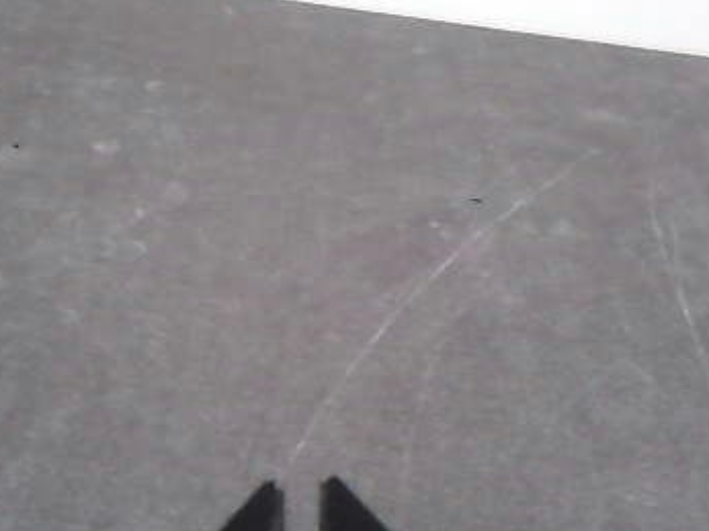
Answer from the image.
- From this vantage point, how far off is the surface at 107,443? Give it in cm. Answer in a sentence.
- The surface at 107,443 appears at a camera distance of 28.3 cm.
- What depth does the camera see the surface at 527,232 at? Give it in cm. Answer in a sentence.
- The surface at 527,232 sits 45.4 cm from the camera.
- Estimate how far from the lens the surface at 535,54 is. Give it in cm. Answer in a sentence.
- The surface at 535,54 has a depth from the camera of 68.9 cm.
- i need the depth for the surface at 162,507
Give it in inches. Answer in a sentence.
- The range from the camera to the surface at 162,507 is 10.5 in.
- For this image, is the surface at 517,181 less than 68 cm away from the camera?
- Yes
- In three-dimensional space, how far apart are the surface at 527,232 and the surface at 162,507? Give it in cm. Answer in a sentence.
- In the real scene, the surface at 527,232 and the surface at 162,507 are separated by 24.9 cm, point to point.
